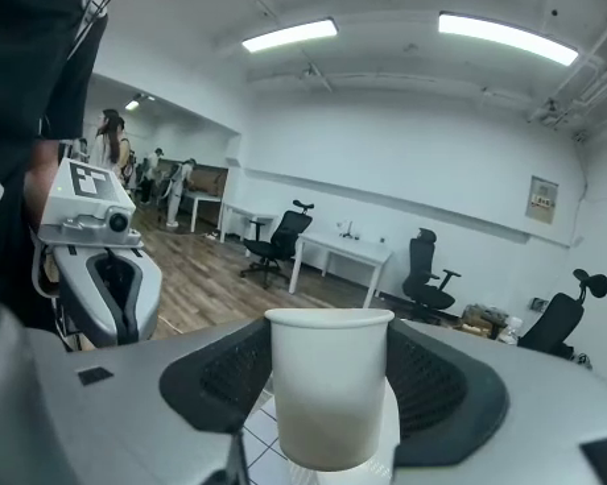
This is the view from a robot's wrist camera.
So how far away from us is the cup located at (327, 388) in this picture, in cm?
6.7 cm.
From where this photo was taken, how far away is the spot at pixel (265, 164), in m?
3.579 m.
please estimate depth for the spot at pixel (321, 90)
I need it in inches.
112.5 in.
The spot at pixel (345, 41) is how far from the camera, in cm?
179.6 cm.
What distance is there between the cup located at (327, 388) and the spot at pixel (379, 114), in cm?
326.9 cm.
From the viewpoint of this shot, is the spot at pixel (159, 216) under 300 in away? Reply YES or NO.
YES.
